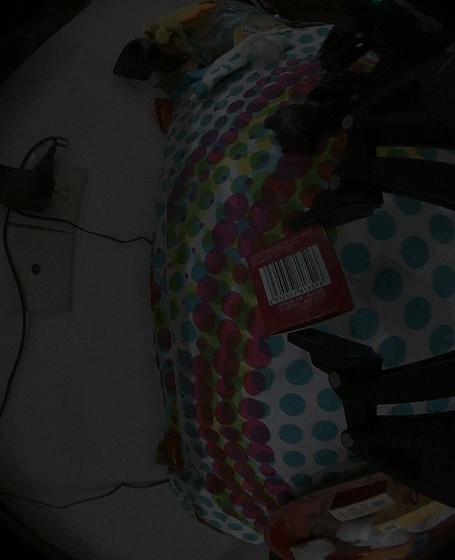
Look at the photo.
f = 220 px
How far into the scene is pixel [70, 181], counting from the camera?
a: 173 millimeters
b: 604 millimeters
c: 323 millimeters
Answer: a
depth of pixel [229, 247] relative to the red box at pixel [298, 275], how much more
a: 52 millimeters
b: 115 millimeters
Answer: b
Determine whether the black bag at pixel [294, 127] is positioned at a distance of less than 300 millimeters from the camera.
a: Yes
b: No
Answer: a
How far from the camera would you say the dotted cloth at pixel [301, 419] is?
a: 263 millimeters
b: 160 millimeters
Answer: b
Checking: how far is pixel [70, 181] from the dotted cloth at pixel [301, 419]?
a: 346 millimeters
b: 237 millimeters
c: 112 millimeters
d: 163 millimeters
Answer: a
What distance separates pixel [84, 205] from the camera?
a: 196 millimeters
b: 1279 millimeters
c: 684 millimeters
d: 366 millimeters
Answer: a
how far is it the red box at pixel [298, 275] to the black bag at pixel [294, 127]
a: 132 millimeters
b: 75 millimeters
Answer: a
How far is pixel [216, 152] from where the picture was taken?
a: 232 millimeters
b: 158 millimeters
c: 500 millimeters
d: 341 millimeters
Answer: a
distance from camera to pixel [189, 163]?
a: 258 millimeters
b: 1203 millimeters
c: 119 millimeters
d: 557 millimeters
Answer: a
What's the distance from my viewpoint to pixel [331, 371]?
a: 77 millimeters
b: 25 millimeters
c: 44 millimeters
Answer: a
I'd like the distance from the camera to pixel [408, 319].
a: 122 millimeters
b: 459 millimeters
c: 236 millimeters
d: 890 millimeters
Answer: a
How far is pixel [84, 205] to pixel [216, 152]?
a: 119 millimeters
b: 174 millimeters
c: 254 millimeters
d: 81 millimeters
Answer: b
